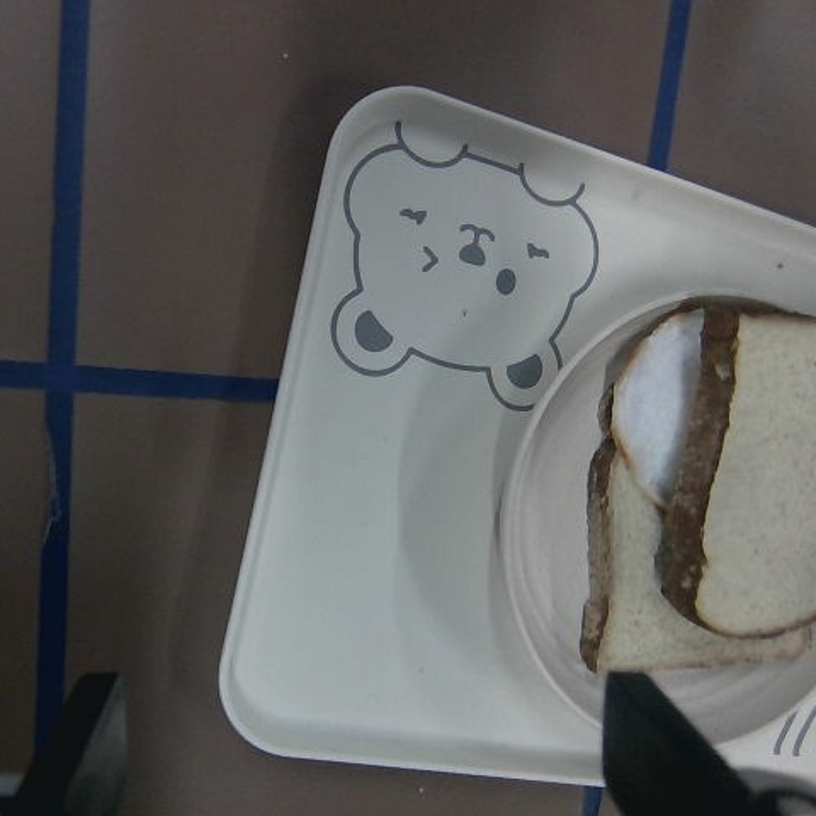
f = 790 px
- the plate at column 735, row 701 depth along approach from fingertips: 8 inches
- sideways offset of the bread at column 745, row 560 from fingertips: Right by 7 inches
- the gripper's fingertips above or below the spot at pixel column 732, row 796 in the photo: Above
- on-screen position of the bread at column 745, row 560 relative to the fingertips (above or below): Above
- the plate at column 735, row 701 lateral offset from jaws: Right by 8 inches
